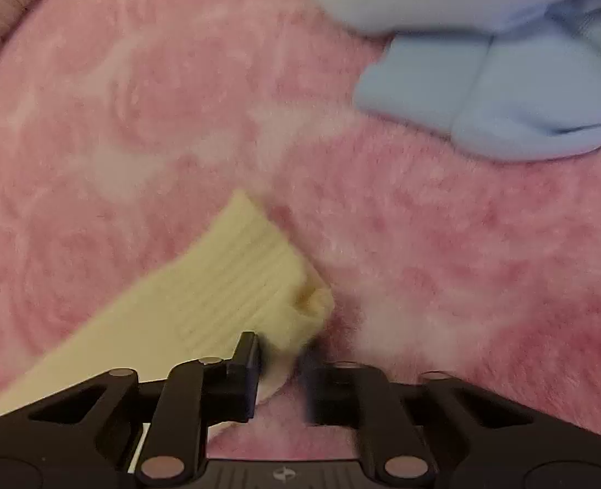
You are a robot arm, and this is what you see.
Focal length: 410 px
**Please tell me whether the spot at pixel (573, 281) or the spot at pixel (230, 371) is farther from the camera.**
spot at pixel (573, 281)

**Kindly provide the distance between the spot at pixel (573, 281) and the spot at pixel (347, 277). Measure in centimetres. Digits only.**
10.5

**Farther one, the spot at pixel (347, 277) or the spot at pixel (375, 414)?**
spot at pixel (347, 277)

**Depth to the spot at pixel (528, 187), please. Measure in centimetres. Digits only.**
17.4

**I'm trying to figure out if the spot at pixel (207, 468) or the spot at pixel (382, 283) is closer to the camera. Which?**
spot at pixel (207, 468)

